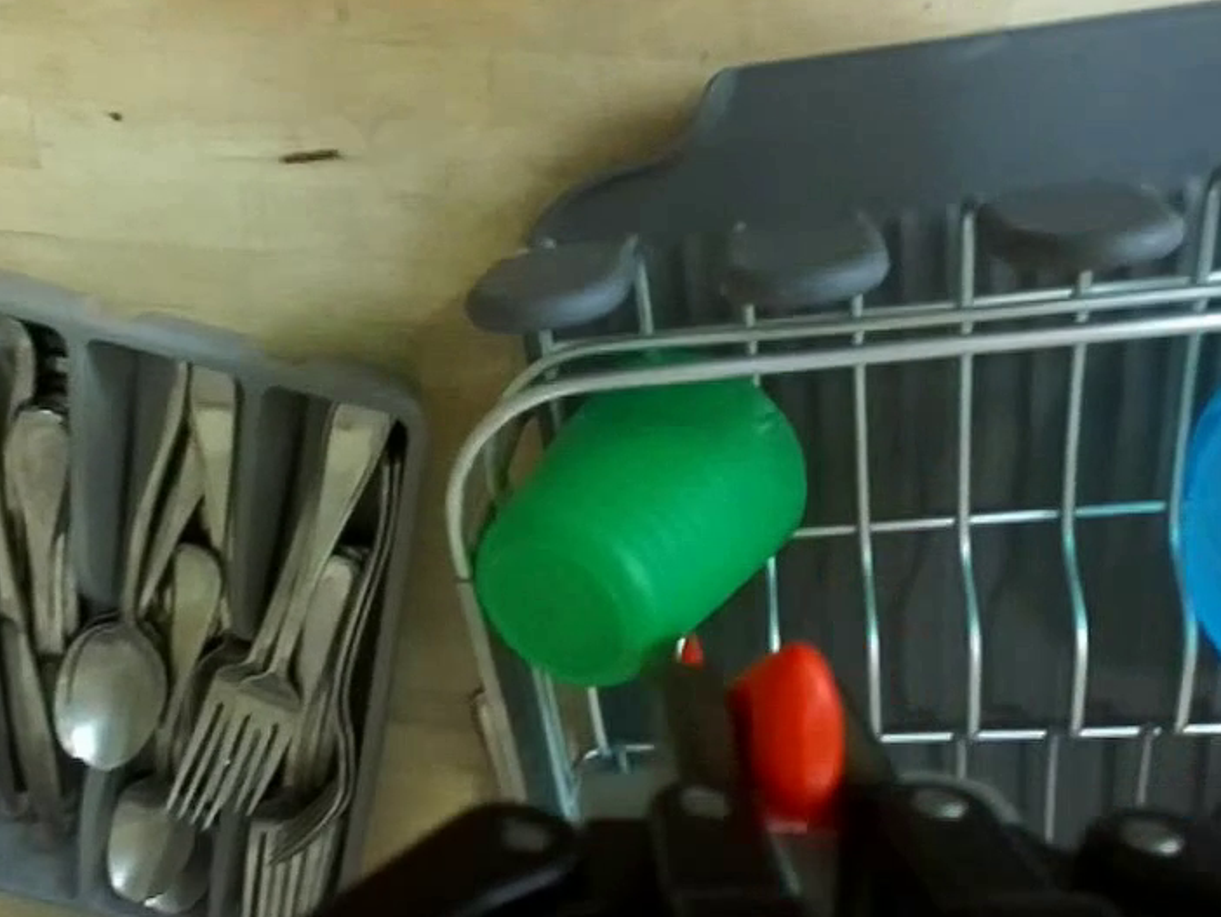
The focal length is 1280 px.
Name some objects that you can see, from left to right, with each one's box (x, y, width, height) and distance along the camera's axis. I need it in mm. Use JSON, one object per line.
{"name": "metal spoon", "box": [52, 489, 118, 282], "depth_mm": 523}
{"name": "metal spoon", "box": [106, 774, 77, 129], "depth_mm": 574}
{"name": "metal spoon", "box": [146, 832, 66, 83], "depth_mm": 585}
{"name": "metal spoon", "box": [158, 545, 66, 214], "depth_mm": 502}
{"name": "metal fork", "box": [167, 405, 226, 425], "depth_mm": 530}
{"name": "green plastic cup", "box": [473, 379, 334, 307], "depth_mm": 337}

